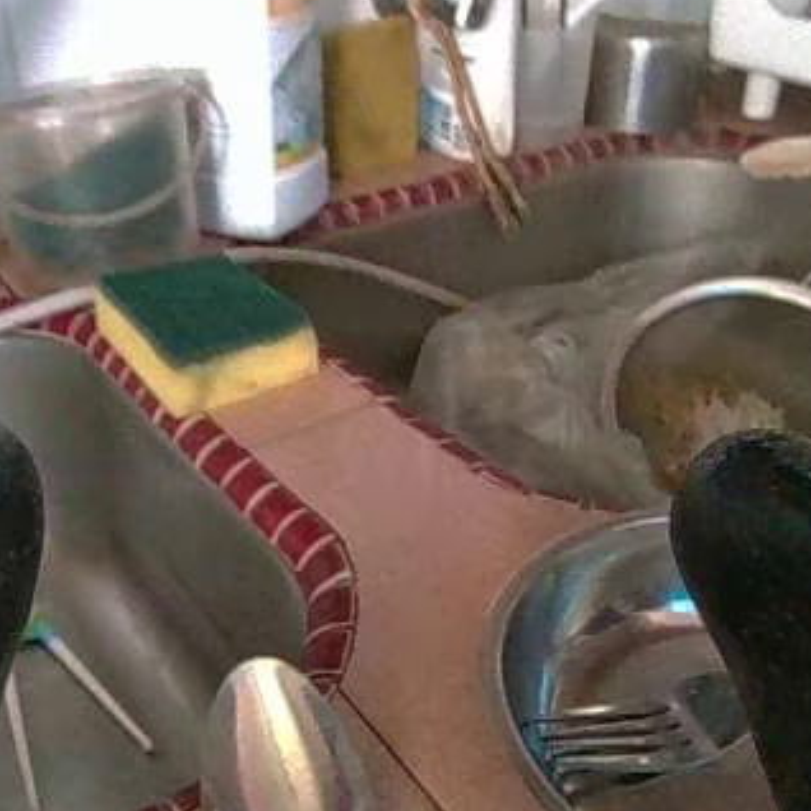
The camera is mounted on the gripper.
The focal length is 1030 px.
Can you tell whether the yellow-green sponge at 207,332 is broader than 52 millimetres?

Yes.

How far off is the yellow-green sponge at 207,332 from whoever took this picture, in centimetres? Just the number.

42.7

